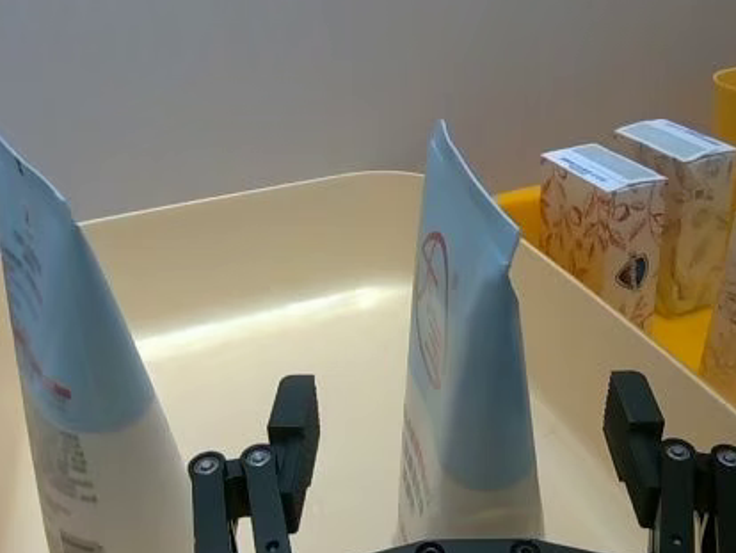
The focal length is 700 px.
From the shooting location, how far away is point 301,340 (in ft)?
1.337

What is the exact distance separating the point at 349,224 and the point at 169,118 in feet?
0.384

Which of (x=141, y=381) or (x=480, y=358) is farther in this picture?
(x=141, y=381)

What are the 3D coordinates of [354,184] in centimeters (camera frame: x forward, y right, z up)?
(42.1, -0.7, 5.5)

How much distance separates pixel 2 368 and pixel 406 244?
22.5cm

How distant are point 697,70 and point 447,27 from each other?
20.0 centimetres

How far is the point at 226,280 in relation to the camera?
41.8cm

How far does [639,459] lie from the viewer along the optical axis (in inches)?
6.01

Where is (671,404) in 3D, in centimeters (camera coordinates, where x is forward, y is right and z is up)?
(24.0, 10.8, -4.6)

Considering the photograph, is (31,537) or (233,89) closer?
(31,537)

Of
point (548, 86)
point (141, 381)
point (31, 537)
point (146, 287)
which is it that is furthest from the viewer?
point (548, 86)

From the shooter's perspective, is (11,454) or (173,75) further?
(173,75)

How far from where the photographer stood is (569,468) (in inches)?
11.77

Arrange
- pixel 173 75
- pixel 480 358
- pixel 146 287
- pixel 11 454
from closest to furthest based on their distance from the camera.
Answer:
pixel 480 358
pixel 11 454
pixel 173 75
pixel 146 287

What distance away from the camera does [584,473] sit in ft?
0.966

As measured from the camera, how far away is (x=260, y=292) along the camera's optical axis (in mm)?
426

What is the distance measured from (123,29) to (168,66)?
1.05 inches

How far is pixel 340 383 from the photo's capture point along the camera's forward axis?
372 millimetres

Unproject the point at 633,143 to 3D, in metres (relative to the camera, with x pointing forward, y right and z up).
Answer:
(0.373, 0.147, 0.074)

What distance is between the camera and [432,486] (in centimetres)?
17.4

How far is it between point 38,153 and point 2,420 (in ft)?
0.444

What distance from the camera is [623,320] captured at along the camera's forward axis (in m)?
0.262

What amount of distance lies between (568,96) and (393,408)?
24.1 cm
